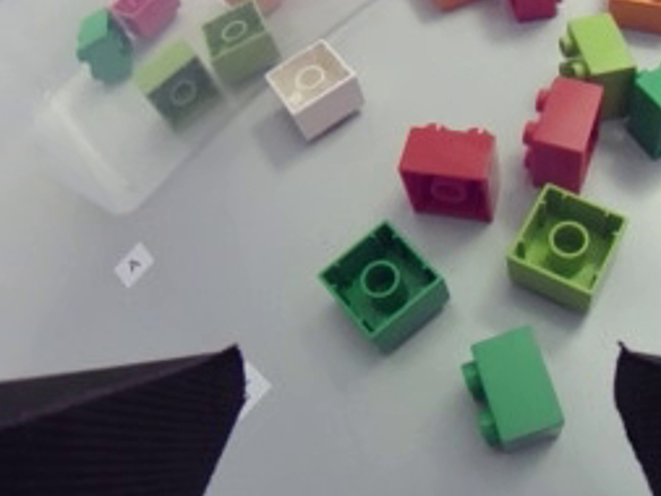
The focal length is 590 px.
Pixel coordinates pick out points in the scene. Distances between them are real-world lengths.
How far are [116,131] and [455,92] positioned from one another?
0.485ft

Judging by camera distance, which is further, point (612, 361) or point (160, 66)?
point (160, 66)

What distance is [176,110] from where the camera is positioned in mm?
251

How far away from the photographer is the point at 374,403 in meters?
0.203

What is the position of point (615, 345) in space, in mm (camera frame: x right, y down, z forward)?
(96, 35, 184)

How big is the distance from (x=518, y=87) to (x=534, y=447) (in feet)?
0.494

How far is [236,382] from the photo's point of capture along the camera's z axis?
106mm

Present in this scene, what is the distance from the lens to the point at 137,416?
0.073m

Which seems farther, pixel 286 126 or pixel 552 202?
pixel 286 126

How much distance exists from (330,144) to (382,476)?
14.0 cm

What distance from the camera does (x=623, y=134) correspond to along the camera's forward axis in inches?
8.48

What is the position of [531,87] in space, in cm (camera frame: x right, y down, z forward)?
(8.6, -6.9, 23.8)

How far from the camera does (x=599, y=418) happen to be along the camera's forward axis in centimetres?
17.5

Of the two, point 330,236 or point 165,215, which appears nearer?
point 330,236

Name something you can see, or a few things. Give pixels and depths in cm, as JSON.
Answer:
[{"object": "small green brick", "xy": [513, 385], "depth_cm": 16.0}]

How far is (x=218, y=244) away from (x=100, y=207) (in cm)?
7.9

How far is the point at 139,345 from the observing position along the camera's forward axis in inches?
9.58

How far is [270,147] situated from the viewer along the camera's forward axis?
0.267 metres
